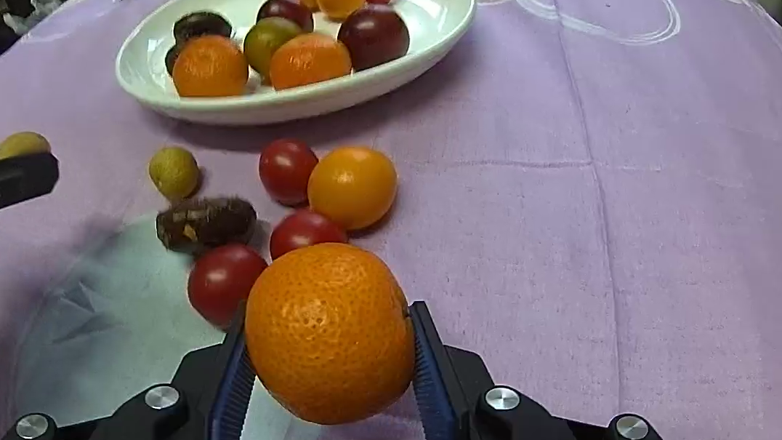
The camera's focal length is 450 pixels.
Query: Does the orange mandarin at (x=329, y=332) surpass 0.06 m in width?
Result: No
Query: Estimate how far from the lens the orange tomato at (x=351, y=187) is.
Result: 0.175 m
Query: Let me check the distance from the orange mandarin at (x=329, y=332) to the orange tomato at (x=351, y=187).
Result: 0.092 m
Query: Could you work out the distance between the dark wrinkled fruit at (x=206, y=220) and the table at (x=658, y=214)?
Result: 0.196 m
